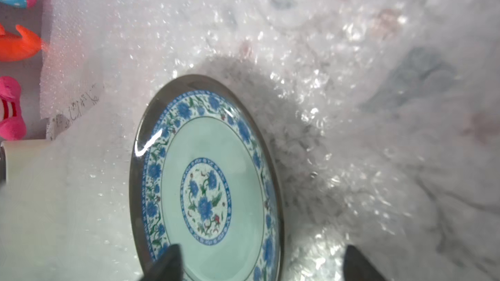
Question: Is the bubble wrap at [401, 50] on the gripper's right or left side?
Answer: right

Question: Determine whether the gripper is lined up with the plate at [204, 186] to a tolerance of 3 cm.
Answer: nope

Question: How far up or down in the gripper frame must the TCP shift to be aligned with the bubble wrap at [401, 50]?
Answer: up by 7.3 cm

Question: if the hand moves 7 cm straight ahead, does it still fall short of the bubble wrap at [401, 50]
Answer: nope

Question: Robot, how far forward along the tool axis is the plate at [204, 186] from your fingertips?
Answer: 6.5 cm

